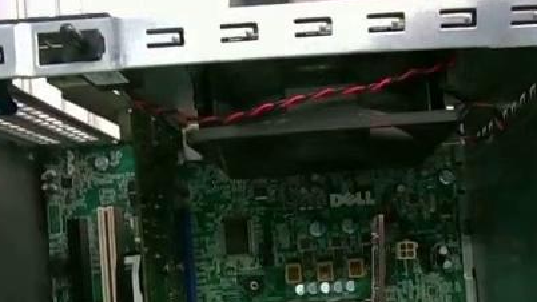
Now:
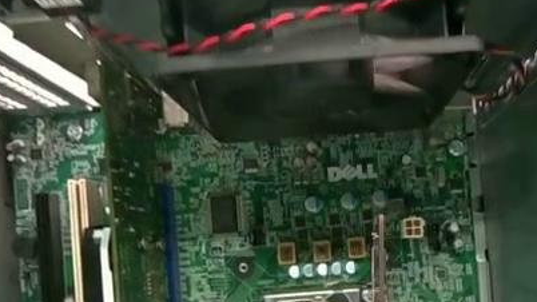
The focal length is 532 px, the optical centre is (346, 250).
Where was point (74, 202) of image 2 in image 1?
[102, 227]
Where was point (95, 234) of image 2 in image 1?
[126, 260]
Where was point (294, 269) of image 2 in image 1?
[300, 287]
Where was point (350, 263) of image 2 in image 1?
[350, 282]
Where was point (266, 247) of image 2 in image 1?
[275, 267]
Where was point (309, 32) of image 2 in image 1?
[316, 107]
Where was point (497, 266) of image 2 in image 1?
[482, 284]
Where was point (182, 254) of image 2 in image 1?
[199, 273]
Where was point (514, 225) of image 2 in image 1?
[496, 249]
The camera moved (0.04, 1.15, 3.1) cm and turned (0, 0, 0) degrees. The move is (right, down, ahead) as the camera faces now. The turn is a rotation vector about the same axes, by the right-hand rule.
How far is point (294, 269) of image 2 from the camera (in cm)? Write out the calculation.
Match in image 1: (300, 287)
Lens distortion: small
Corrected for the turn = (300, 287) rotated by (0, 0, 0) degrees = (300, 287)
Parallax in y = 287 - 269 = 18 px
Pixels from centre = 287 - 250 = 37 px
Depth = (focal length * move down - pixels from centre * move ahead) / parallax = (532 * 1.15 - 37 * 3.1) / 18 = (611.8 - 114.7) / 18 = 497.1 / 18 = 27.6 cm
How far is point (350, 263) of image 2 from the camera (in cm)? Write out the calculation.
Match in image 1: (350, 282)
Lens distortion: small
Corrected for the turn = (350, 282) rotated by (0, 0, 0) degrees = (350, 282)
Parallax in y = 282 - 263 = 19 px
Pixels from centre = 282 - 250 = 32 px
Depth = (focal length * move down - pixels from centre * move ahead) / parallax = (532 * 1.15 - 32 * 3.1) / 19 = (611.8 - 99.2) / 19 = 512.6 / 19 = 27.0 cm
